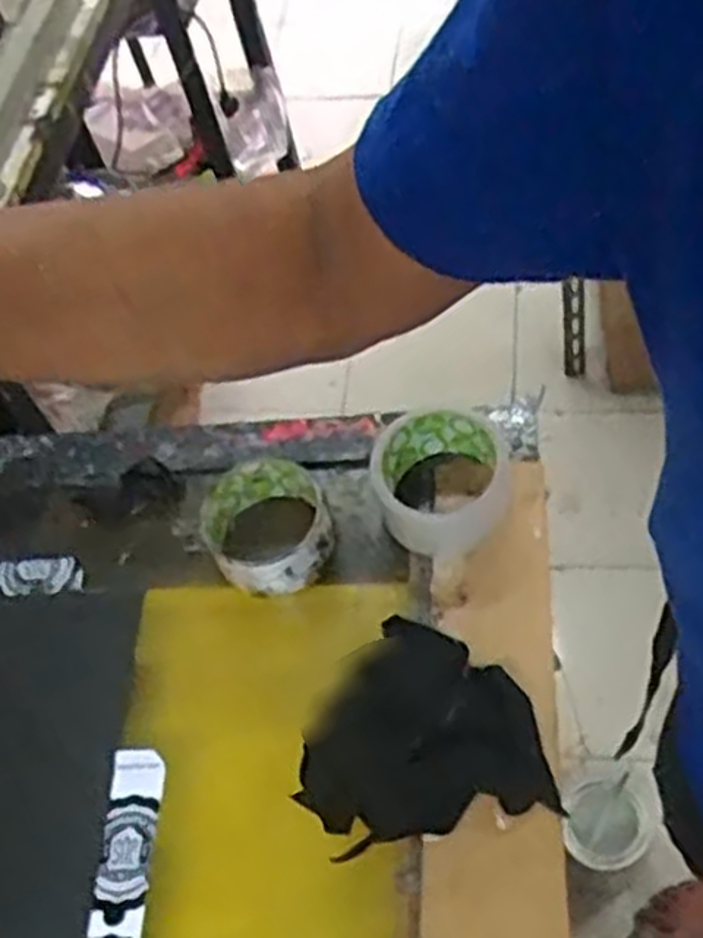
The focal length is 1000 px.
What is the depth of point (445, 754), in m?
0.575
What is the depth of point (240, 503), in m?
0.646
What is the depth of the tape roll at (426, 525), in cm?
66.9
